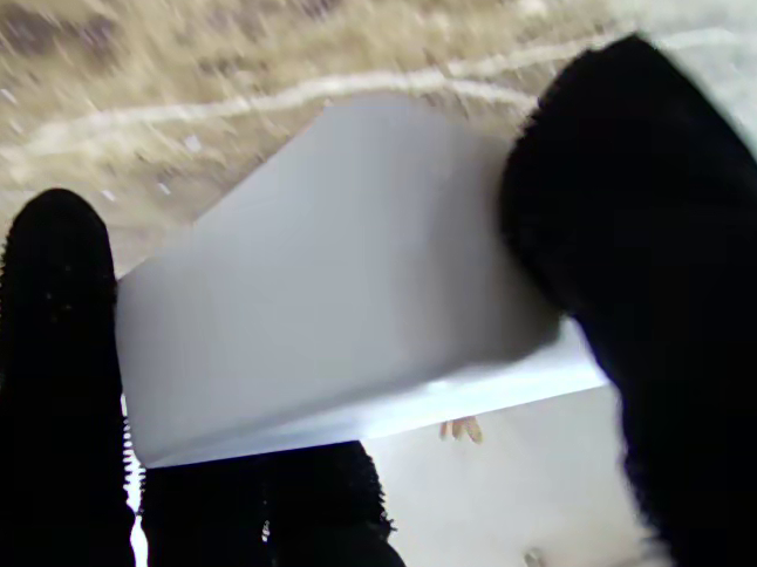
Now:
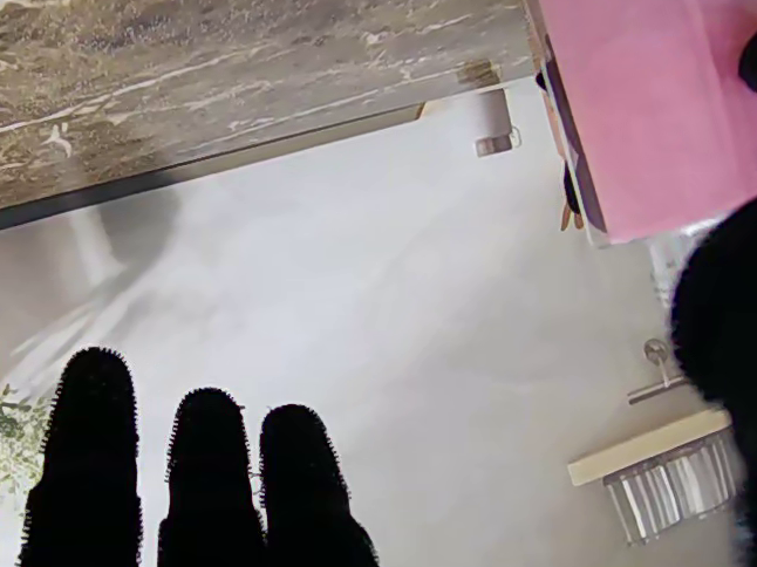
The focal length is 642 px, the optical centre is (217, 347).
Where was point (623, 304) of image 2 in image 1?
[504, 512]
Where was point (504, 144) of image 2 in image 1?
hidden
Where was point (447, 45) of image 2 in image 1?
hidden
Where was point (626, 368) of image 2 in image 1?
out of view
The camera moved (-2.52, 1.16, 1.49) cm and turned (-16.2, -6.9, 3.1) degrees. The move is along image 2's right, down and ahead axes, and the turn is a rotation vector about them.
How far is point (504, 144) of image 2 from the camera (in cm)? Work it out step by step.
Match in image 1: hidden, so can't triangulate
Depth: about 74.2 cm
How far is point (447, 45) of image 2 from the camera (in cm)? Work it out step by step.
Match in image 1: hidden, so can't triangulate
Depth: about 43.5 cm
